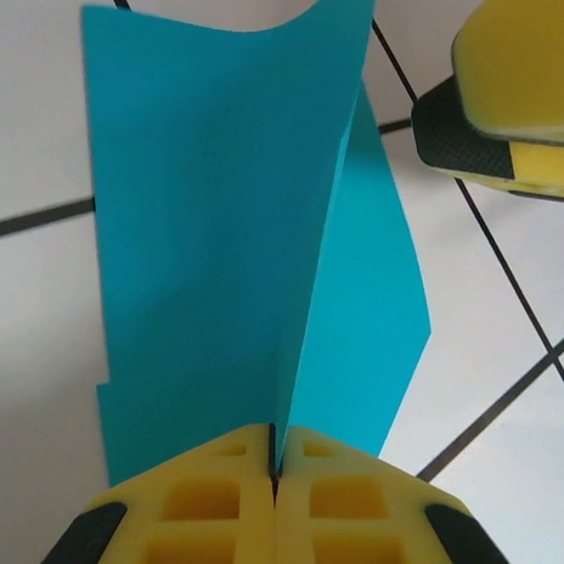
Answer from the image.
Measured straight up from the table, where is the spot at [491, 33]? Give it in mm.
79 mm
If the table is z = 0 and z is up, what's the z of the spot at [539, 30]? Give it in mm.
84 mm
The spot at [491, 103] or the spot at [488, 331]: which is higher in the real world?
the spot at [491, 103]
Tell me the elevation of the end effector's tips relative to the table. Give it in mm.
20 mm
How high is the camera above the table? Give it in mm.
108 mm
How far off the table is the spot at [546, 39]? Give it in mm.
84 mm
